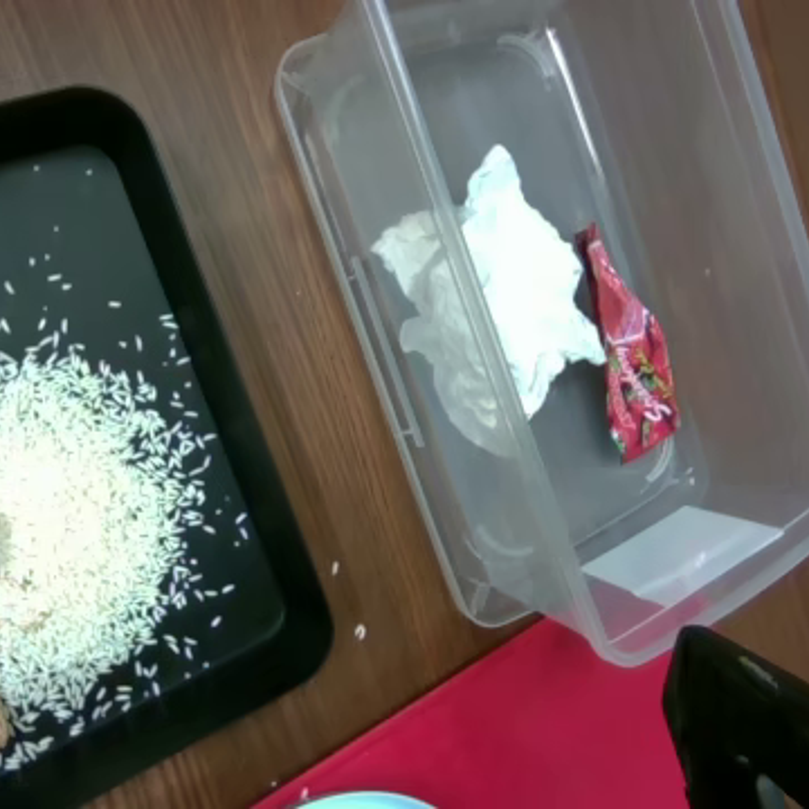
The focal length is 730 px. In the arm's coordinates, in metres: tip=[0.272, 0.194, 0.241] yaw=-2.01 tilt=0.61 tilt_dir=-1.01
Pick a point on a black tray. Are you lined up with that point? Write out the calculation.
Black tray: pixel (10, 183)
Spot straight below the gripper: (120, 501)
Error right in the image ≈ -0.051 m
Error up in the image ≈ 0.141 m
Image right, in the arm's axes = (cos(yaw), sin(yaw)) = (cos(-2.01), sin(-2.01)) = (-0.425, -0.905)
Image up, in the arm's axes = (-sin(yaw), cos(yaw)) = (0.905, -0.425)
Move = error right × image right + error up × image up = -0.051 × (-0.425, -0.905) + 0.141 × (0.905, -0.425) = (0.149, -0.014) m
Target = tip + move = (0.272, 0.194) + (0.149, -0.014) = (0.421, 0.180) m
Length of the move = √(0.149² + (-0.014)²) = 0.150 m
Lined up (within 0.02 m)? 0.150 ≥ 0.02, so no
